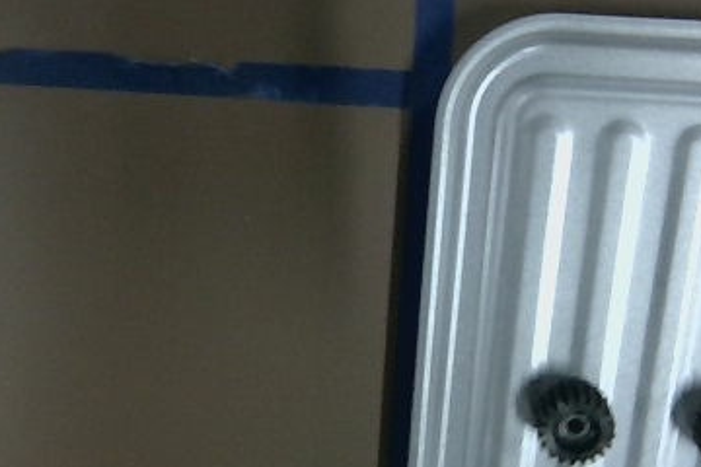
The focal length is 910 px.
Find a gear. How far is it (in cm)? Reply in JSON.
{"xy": [575, 423], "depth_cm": 25.1}
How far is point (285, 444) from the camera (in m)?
0.267
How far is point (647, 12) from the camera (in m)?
0.228
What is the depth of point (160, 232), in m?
0.250
